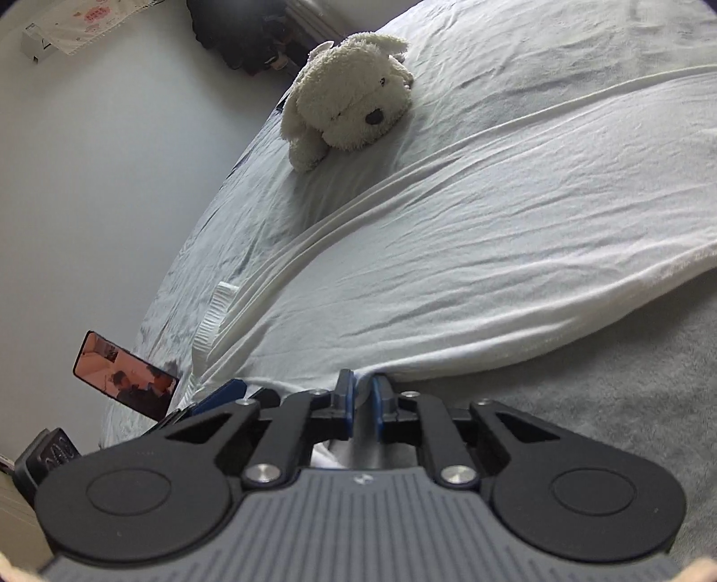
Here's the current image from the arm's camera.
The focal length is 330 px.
- closer one (the spot at (233, 495), the spot at (142, 211)): The spot at (233, 495)
- the spot at (198, 335) depth: 13.0 in
- less depth (the spot at (271, 184) vs the spot at (242, 377)): The spot at (242, 377)
- depth order the spot at (392, 207) vs the spot at (406, 43) - farther: The spot at (406, 43)
